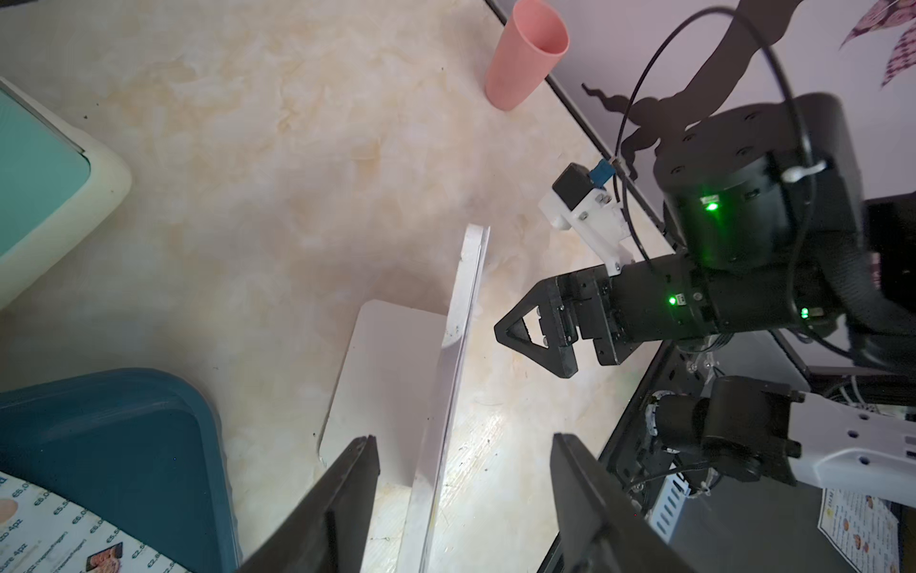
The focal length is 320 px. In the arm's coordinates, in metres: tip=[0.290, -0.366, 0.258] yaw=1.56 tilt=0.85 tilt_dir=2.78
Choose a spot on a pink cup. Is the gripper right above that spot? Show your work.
Pink cup: pixel (510, 70)
Spot straight below the gripper: (428, 438)
Error right in the picture ~ 0.132 m
Error up in the picture ~ 0.369 m
Picture right, in the arm's axes = (cos(yaw), sin(yaw)) = (cos(1.56), sin(1.56)) = (0.011, 1.000)
Picture up, in the arm's axes = (-sin(yaw), cos(yaw)) = (-1.000, 0.011)
Move = error right * picture right + error up * picture up = 0.132 * (0.011, 1.000) + 0.369 * (-1.000, 0.011) = (-0.368, 0.136) m
Goal = tip + move = (0.290, -0.366) + (-0.368, 0.136) = (-0.078, -0.230) m
Length of the move = sqrt((-0.368)**2 + 0.136**2) = 0.392 m
Lined up (within 0.02 m)? 0.392 >= 0.02, so no
